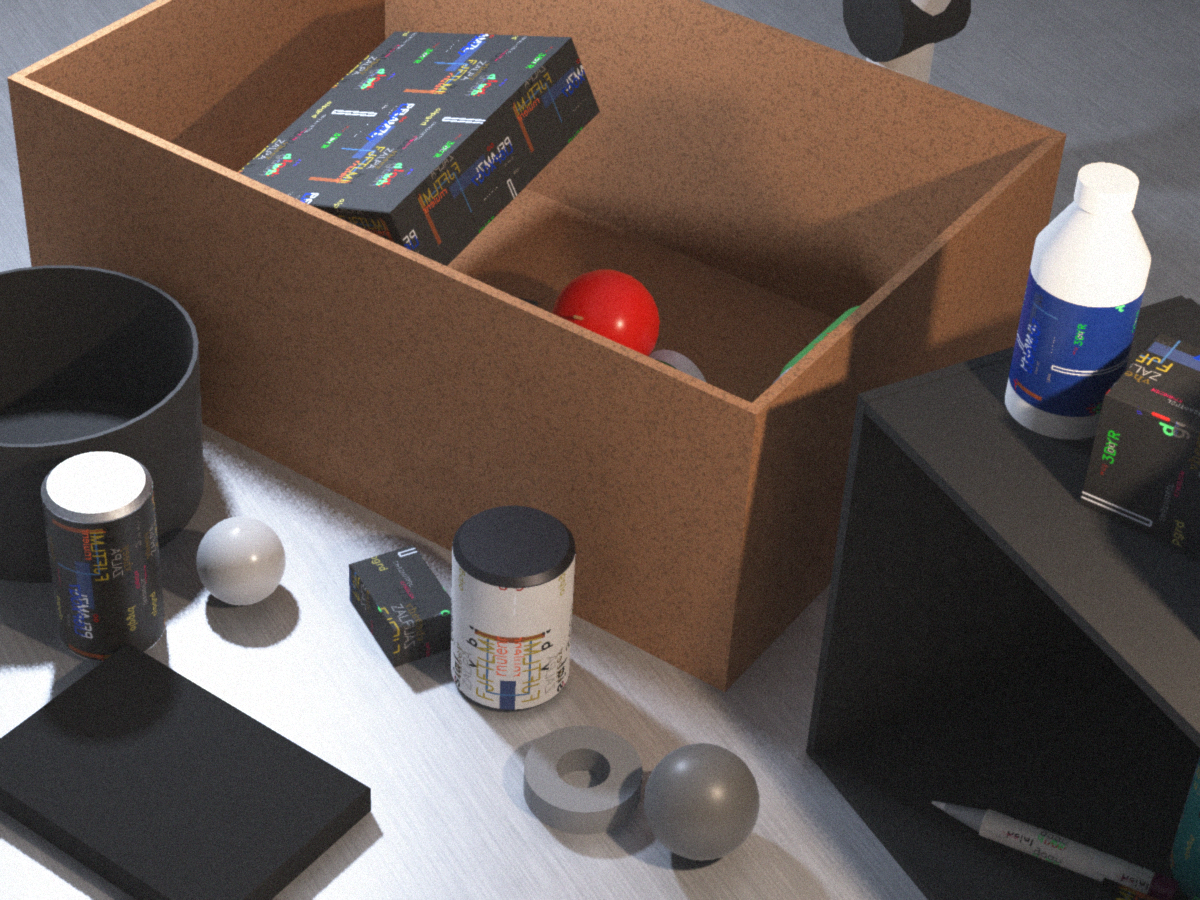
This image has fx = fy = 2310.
(1) Distance of the ball @ (701,801) relative to the marker @ (1062,851), in m? Use a full sentence.
Solution: The direct distance between the marker @ (1062,851) and the ball @ (701,801) works out to 0.21 m.
(2) Between the spot at (151,73) and the marker @ (1062,851), which is nearer the lens? Use a full sentence.
Solution: Comparing the marker @ (1062,851) and the spot at (151,73), the smaller distance from the camera belongs to the marker @ (1062,851).
(3) whether the ball @ (701,801) is farther from the viewer than the spot at (669,94)
Solution: No.
(4) i need the depth for the spot at (163,422)
(in m) Use a full sentence.
Solution: Relative to the camera, the spot at (163,422) sits at a depth of 1.47 m.
(5) the depth at the spot at (999,887), in m? Use a full sentence.
Solution: The spot at (999,887) lies at roughly 1.32 m from the camera.
